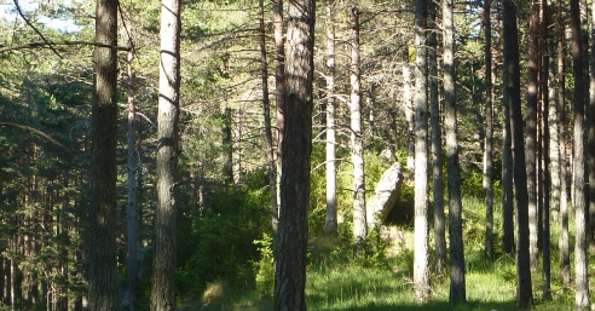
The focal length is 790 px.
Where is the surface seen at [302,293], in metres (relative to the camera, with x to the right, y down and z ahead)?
(0.06, 1.56, 9.07)

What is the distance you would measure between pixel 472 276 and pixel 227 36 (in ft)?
30.9

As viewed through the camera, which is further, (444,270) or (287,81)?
(444,270)

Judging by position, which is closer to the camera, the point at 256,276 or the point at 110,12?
the point at 110,12

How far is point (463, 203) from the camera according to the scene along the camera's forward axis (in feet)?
103

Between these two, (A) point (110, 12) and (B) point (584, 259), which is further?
(B) point (584, 259)

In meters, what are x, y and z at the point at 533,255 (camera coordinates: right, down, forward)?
(6.71, 2.85, 23.23)

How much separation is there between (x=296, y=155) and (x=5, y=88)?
4785 centimetres

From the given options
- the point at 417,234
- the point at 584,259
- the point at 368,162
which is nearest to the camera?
the point at 584,259

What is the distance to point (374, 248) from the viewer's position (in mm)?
24810

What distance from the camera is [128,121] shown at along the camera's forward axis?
2979 centimetres

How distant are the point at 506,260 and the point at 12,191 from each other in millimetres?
25681

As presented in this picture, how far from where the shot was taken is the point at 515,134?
52.4ft

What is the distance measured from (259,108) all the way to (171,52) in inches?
862

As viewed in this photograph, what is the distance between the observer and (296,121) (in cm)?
913

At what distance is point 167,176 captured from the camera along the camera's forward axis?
10676mm

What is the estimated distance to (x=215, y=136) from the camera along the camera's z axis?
34.3 metres

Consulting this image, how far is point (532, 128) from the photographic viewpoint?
1704 cm

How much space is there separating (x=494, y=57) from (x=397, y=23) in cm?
860

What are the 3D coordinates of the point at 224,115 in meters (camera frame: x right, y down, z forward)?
(-2.63, -1.43, 28.26)

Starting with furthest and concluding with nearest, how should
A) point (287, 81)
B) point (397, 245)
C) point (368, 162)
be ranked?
1. point (368, 162)
2. point (397, 245)
3. point (287, 81)

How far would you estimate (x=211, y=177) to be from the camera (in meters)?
44.4

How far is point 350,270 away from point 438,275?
3310mm
